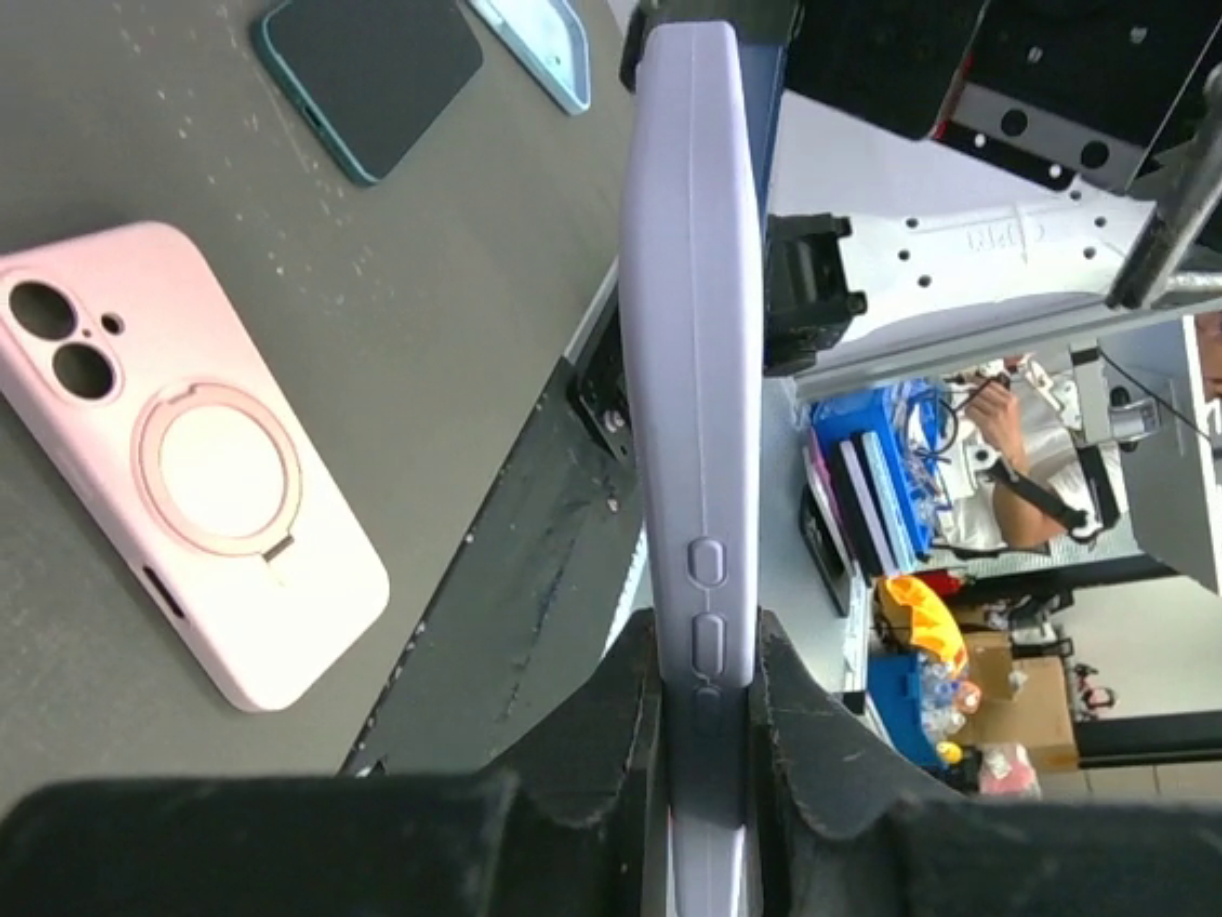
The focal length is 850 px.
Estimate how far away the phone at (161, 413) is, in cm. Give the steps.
Actual size: about 14.9 cm
Opposite edges: (50, 246), (329, 665)
Size in pixels = sqrt((329 - 50)^2 + (665 - 246)^2) = 503 px
Distance = focal length * actual size / size in pixels = 850 * 14.9 / 503 = 25.2 cm
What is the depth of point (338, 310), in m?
0.34
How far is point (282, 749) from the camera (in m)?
0.28
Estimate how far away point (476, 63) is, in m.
0.45
